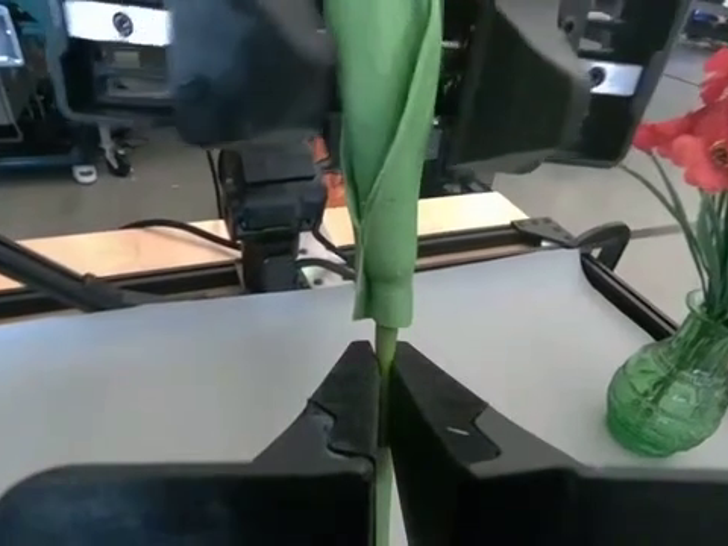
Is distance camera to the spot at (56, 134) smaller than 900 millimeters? nope
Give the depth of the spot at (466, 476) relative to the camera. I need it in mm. 57 millimeters
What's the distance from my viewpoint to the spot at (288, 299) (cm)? 47.0 centimeters
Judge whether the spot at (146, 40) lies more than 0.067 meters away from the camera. yep
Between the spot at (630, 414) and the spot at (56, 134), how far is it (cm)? 255.4 centimeters
